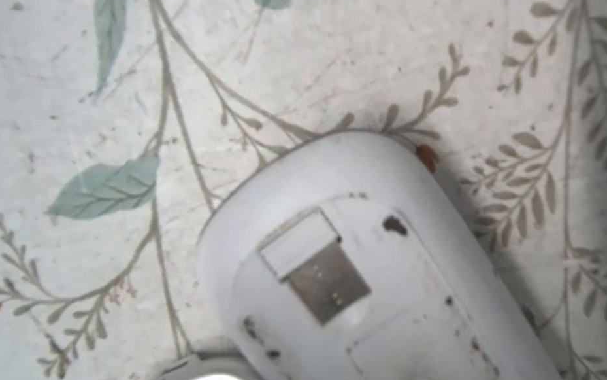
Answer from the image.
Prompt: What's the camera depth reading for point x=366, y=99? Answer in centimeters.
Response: The camera is 9.9 centimeters from point x=366, y=99.

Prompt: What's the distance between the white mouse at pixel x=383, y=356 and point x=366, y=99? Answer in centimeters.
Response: Best guess: 5.2 centimeters.

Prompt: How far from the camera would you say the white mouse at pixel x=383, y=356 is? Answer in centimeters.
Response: Close to 9.0 centimeters.

